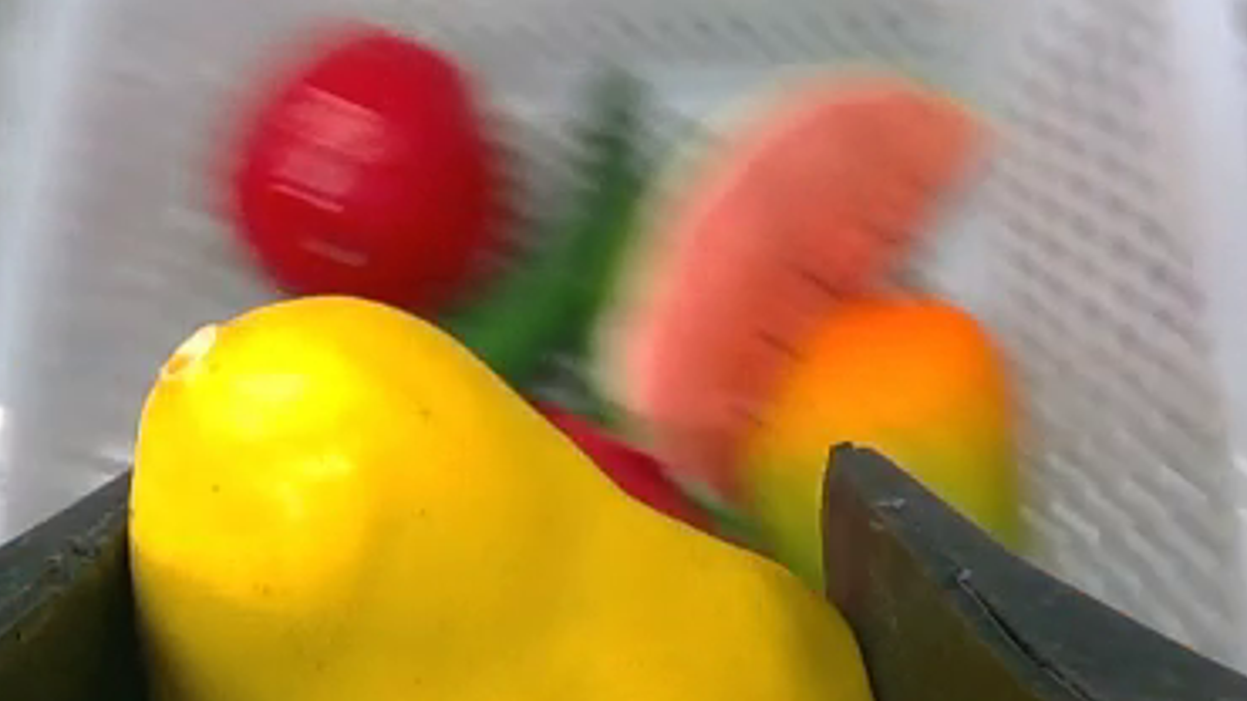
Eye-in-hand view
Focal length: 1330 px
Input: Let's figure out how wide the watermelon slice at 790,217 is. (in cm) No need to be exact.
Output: about 5cm
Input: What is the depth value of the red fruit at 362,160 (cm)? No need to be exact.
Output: about 31cm
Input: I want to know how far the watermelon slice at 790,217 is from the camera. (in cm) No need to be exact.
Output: about 33cm
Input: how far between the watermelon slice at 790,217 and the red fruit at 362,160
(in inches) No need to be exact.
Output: about 4in
